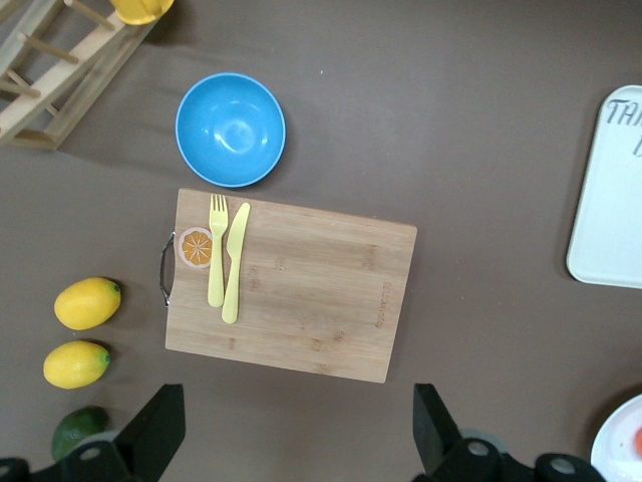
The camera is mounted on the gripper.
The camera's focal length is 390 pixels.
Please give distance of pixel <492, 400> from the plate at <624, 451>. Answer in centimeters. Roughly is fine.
About 22 cm.

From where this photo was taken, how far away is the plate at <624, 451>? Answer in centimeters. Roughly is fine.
About 60 cm.

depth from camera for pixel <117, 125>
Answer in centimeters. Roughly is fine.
About 52 cm.

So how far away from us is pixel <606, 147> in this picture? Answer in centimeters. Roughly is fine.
About 52 cm.

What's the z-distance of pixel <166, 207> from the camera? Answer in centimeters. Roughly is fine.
About 54 cm.

